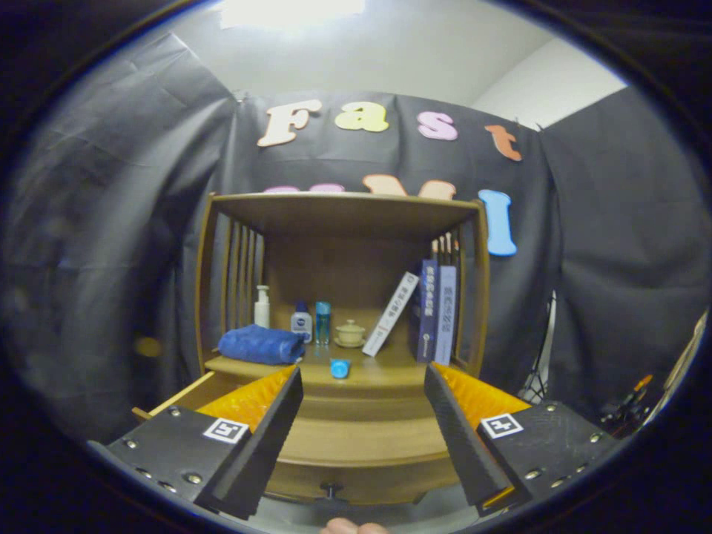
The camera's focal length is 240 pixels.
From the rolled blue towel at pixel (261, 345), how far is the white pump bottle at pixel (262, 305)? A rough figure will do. 213 millimeters
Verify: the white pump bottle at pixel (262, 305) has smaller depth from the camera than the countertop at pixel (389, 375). nope
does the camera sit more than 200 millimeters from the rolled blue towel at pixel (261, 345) yep
